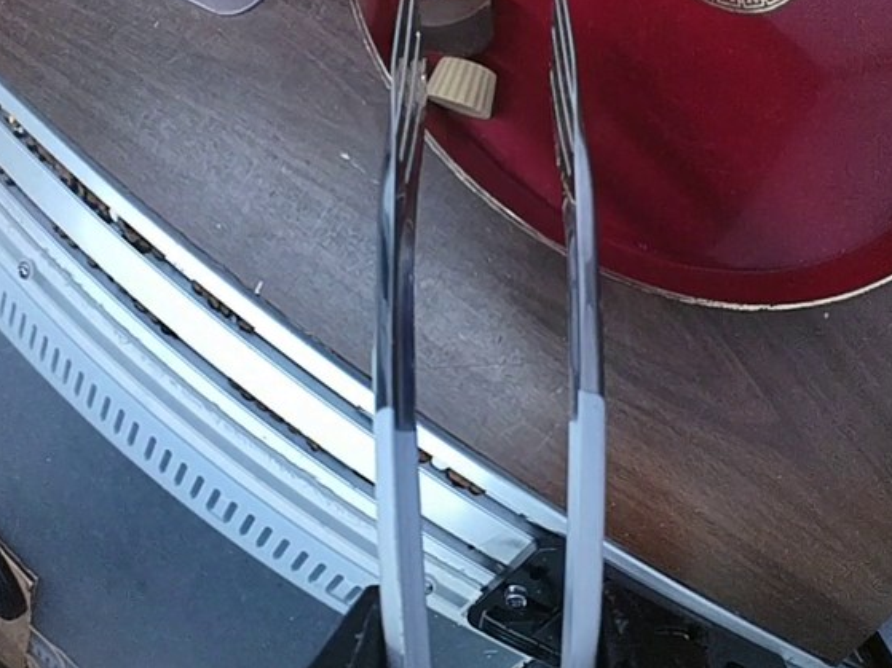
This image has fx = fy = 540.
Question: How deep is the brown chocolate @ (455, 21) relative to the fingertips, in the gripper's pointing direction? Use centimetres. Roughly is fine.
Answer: Roughly 13 centimetres ahead of the tips.

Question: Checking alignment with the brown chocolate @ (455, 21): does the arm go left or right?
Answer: My answer: left.

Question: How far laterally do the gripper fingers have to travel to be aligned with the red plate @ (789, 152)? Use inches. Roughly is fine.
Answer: Should be 5 inches to the right.

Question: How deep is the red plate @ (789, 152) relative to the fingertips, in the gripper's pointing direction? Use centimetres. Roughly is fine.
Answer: Close to 14 centimetres.

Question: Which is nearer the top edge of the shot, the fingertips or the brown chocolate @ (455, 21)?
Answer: The brown chocolate @ (455, 21) is nearer the top of the shot than the fingertips.

